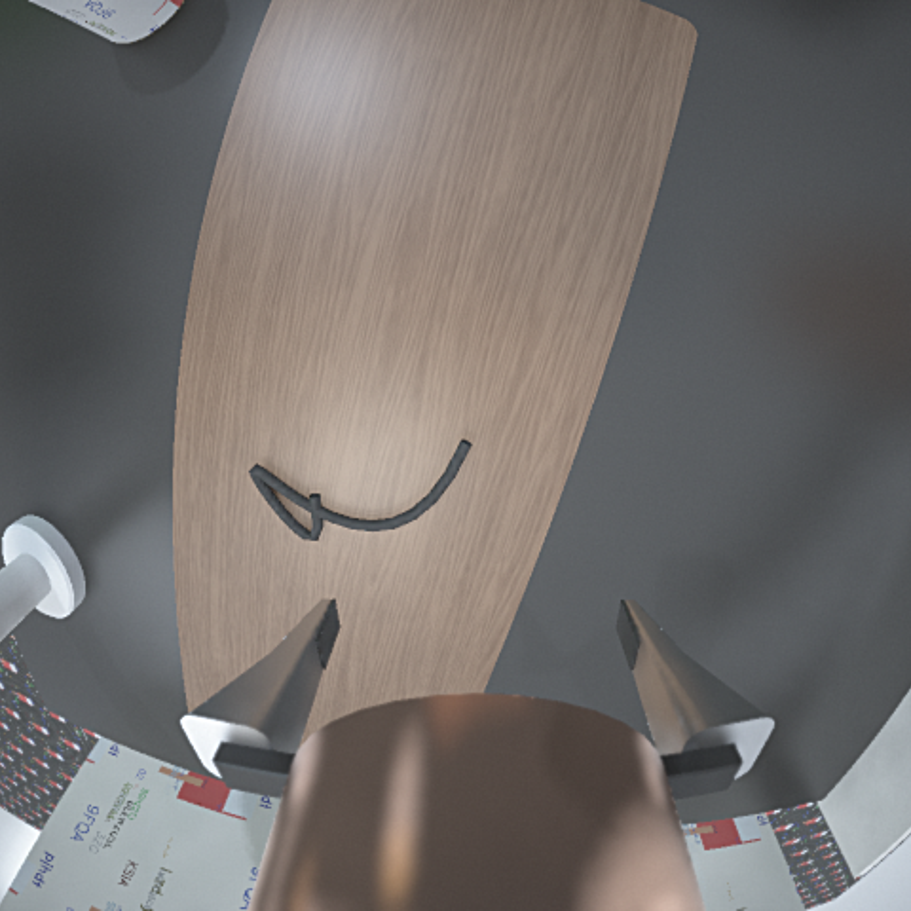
Operator: How much more forward travel do the fingers need to be level with the surface at (650, 414), in mm? Return JSON.
Robot: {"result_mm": 160}
Operator: Looking down from my wrist, is the surface at (131, 19) off to my left? Return JSON.
Robot: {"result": true}
Operator: How much should the hand move in the plane perpendicular to the gripper's axis to point right at the surface at (302, 44), in mm? Return JSON. Positive means right and down.
Robot: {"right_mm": -97, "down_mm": -225}
Operator: Where is the surface at (650, 414) left-right relative to the gripper fingers, and how far, in mm? Return JSON. Count right as positive.
Robot: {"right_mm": 97}
Operator: How much up-down offset separates the surface at (650, 414) from the TCP's approach line in the tool frame, in mm? Return JSON. Use signs: + is down.
Robot: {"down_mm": -11}
Operator: Please tell me how far I should go up or down in the gripper frame to center on the surface at (131, 19). Measure in mm. Return JSON. Positive means down.
Robot: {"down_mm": -262}
